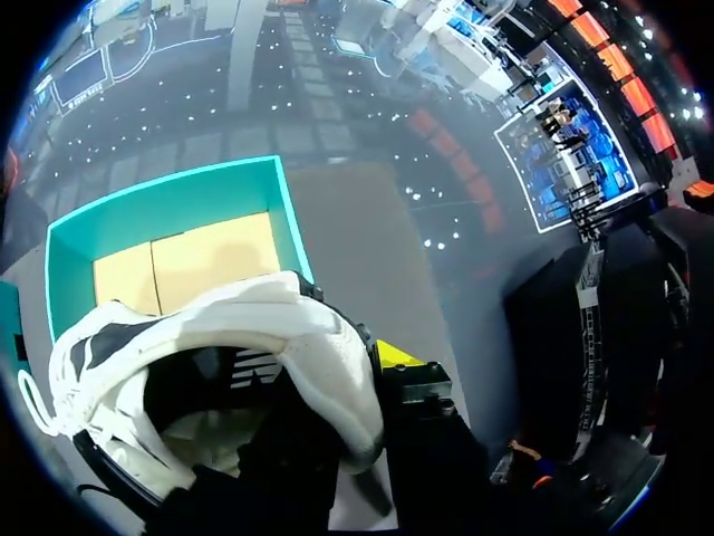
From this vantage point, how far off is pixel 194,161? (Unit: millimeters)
328
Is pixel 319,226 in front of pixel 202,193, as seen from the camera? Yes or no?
no
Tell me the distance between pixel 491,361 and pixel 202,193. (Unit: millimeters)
698
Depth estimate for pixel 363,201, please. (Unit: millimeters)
455
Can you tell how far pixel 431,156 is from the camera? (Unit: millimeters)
594
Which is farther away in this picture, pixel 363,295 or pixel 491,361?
pixel 491,361
